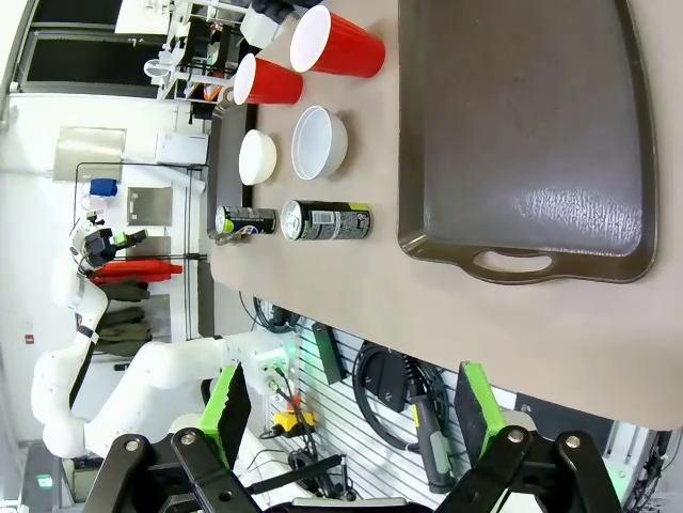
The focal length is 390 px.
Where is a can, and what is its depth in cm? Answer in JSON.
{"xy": [306, 219], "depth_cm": 46.3}
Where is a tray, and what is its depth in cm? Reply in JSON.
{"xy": [527, 133], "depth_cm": 33.2}
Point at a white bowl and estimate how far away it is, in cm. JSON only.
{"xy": [331, 146], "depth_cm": 52.3}
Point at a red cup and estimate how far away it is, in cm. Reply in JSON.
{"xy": [328, 45], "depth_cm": 42.5}
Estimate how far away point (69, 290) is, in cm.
84.4
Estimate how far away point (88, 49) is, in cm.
319.4
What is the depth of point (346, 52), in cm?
44.9
